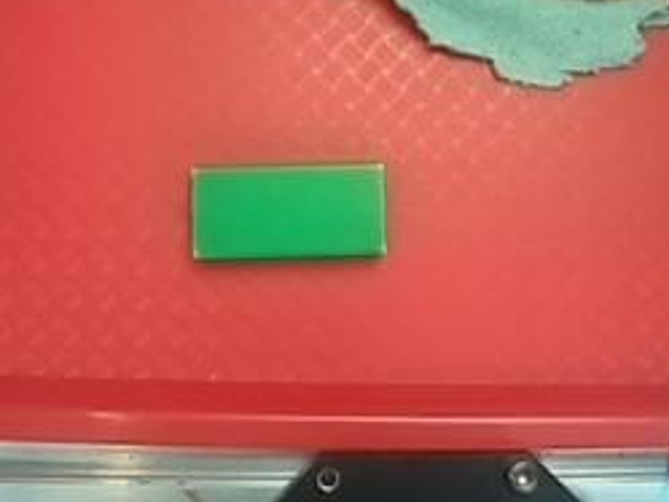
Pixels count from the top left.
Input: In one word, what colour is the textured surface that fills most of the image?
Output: Red
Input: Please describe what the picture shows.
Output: A green rectangular block lies on a red textured surface, with a piece of teal fabric at the top edge and a metal rail with a dark bracket along the bottom.
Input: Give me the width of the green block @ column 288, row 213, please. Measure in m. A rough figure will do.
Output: Approx. 0.03 metres.
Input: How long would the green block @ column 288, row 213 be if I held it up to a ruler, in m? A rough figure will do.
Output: Approx. 0.06 metres.
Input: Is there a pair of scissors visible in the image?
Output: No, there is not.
